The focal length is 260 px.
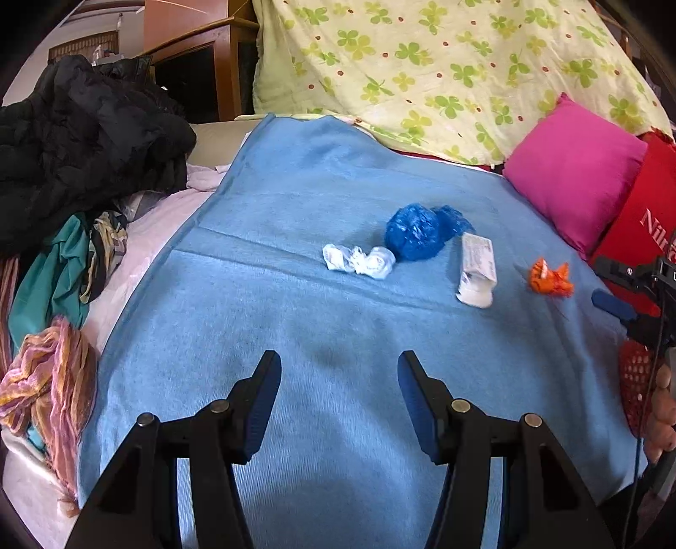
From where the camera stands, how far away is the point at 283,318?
242 mm

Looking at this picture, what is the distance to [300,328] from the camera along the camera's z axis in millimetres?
235

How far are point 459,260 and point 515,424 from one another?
0.275m

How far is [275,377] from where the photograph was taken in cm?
10.9

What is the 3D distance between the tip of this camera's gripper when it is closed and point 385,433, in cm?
9.2

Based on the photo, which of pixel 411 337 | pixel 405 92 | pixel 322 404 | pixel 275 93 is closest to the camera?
pixel 322 404

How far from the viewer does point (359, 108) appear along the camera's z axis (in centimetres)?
63.4

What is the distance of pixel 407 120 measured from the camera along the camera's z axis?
0.639m

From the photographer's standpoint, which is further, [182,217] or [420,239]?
[182,217]

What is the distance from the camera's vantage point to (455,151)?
660 mm

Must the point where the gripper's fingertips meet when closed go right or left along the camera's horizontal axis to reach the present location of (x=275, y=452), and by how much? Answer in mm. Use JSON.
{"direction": "left", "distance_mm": 47}

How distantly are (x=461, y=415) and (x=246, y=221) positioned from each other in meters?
0.356

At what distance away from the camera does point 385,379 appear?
8.06 inches

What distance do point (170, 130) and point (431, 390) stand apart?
60.0 centimetres

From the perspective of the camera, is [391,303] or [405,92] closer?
[391,303]

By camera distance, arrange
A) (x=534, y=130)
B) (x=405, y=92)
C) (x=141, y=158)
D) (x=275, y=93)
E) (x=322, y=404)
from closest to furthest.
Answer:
(x=322, y=404)
(x=141, y=158)
(x=534, y=130)
(x=405, y=92)
(x=275, y=93)

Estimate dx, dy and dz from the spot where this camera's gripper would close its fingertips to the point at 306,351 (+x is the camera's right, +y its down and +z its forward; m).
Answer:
(-0.027, 0.019, 0.088)

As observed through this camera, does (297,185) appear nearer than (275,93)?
Yes

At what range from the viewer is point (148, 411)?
0.553 feet

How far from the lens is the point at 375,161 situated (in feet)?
1.691

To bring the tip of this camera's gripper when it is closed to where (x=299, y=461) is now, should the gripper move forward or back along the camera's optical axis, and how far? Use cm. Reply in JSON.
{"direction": "forward", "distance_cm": 2.9}

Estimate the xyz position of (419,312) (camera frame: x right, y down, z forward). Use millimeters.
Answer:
(83, 23, 257)

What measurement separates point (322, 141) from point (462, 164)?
0.443 metres

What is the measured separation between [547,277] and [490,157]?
63.1 cm

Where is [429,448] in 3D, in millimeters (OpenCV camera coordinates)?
(29, 51, 68)

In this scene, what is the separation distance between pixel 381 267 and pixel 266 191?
0.867 ft

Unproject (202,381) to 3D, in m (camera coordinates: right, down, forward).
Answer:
(-0.118, 0.080, 0.194)
